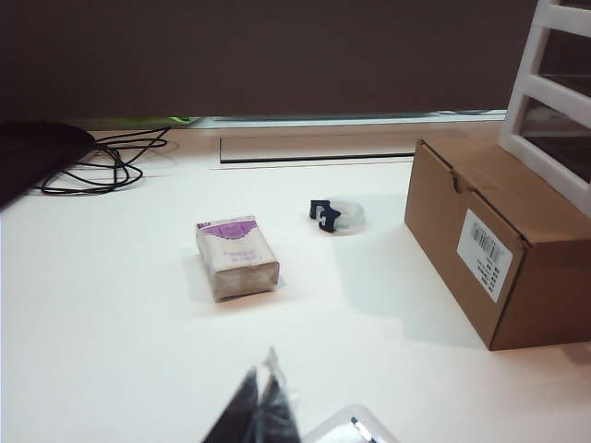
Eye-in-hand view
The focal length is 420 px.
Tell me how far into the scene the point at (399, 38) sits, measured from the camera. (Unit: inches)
about 24.5 in
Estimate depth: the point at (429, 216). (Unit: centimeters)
about 37.2 cm
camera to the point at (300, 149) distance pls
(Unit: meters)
about 0.604 m
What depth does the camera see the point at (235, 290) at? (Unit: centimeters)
about 33.7 cm
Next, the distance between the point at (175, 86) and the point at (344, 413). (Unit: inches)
about 20.8 in
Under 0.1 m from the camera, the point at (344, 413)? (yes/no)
no
